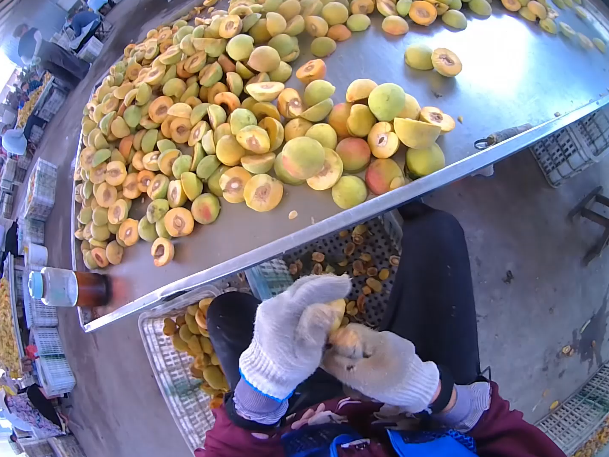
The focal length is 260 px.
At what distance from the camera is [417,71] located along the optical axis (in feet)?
1.37

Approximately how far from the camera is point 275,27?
0.46 meters

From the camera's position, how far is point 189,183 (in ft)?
1.49

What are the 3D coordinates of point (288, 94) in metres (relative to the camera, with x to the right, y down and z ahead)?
(-0.031, -0.246, 0.436)

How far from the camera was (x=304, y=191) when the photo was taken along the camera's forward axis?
0.45 metres

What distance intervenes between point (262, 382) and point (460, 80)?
595 mm

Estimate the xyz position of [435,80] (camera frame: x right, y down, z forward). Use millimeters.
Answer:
(257, -291, 406)

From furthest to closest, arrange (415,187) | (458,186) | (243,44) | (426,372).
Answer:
(458,186), (243,44), (415,187), (426,372)

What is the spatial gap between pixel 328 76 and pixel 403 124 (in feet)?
0.81

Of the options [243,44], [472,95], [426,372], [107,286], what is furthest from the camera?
[107,286]

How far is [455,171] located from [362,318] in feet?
1.82

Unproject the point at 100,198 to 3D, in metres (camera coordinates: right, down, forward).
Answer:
(-0.535, -0.076, 0.527)

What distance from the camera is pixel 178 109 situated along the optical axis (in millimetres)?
490

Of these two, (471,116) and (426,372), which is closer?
(426,372)

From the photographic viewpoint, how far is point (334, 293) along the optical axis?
0.777 ft

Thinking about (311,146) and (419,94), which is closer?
(311,146)

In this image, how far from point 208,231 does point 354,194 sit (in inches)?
11.34

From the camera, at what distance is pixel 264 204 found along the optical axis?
434 millimetres

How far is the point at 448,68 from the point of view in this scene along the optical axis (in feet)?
1.21

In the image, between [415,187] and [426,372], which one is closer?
[426,372]

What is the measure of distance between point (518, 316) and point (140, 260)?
111.9 cm

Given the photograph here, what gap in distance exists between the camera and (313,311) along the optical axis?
199 mm

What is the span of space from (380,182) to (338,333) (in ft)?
0.77
